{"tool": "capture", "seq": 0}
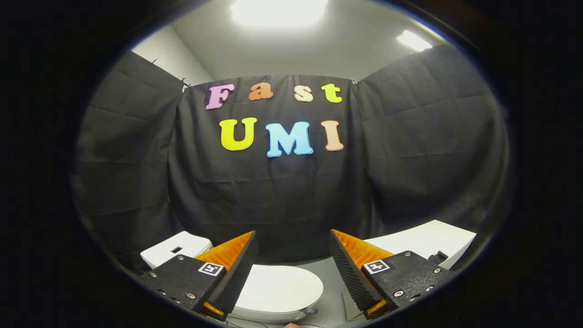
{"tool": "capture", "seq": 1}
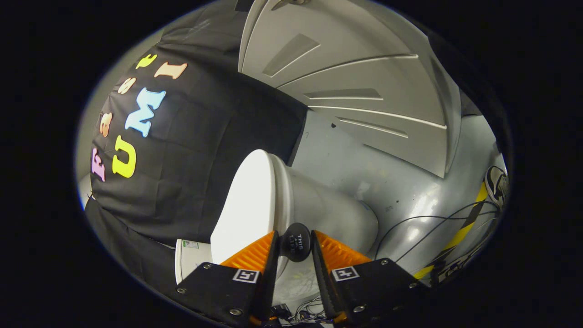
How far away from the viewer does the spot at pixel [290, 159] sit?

110.2 cm.

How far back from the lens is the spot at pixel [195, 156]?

79.6 cm.

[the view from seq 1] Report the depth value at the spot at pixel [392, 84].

10.0 cm.

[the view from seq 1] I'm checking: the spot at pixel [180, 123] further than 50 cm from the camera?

Yes.

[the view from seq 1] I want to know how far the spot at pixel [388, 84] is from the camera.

10.5 cm.

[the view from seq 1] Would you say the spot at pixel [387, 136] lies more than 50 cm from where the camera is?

No.

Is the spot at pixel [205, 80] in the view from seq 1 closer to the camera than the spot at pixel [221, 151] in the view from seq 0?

Yes.

